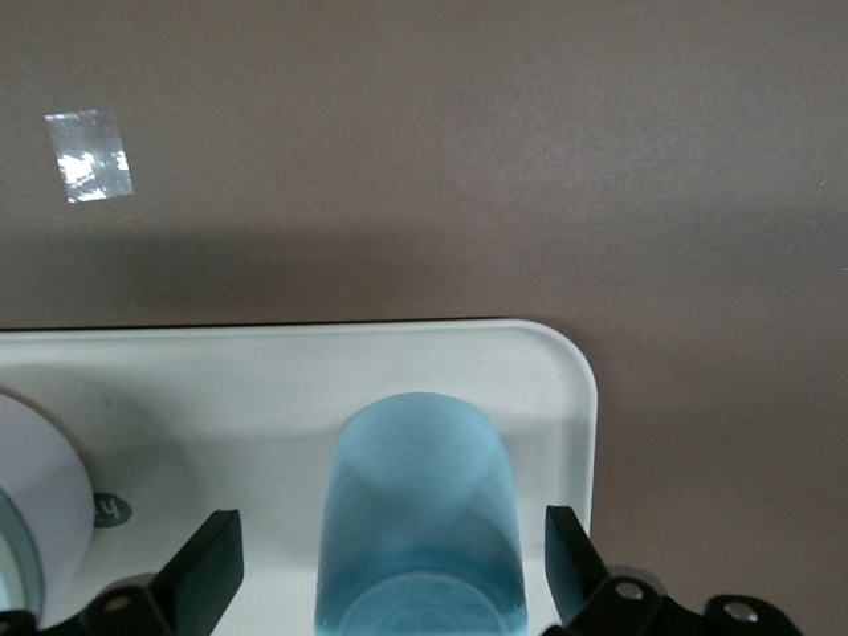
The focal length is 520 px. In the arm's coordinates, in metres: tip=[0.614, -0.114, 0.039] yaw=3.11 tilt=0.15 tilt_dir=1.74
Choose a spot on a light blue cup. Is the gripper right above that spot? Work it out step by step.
Light blue cup: at (419, 535)
Spot straight below the gripper: (395, 517)
Gap right in the image ≈ 0.007 m
Gap up in the image ≈ 0.016 m (measured parallel to the ground, though from here the point appears below the landing spot)
Image right, in the arm's axes = (cos(yaw), sin(yaw)) = (cos(3.11), sin(3.11)) = (-1.000, 0.032)
Image up, in the arm's axes = (-sin(yaw), cos(yaw)) = (-0.032, -1.000)
Move = gap right × image right + gap up × image up = 0.007 × (-1.000, 0.032) + 0.016 × (-0.032, -1.000) = (-0.008, -0.016) m
Goal = tip + move = (0.614, -0.114) + (-0.008, -0.016) = (0.606, -0.130) m
Length of the move = √((-0.008)² + (-0.016)²) = 0.018 m
Lined up (within 0.02 m)? 0.018 < 0.02, so yes
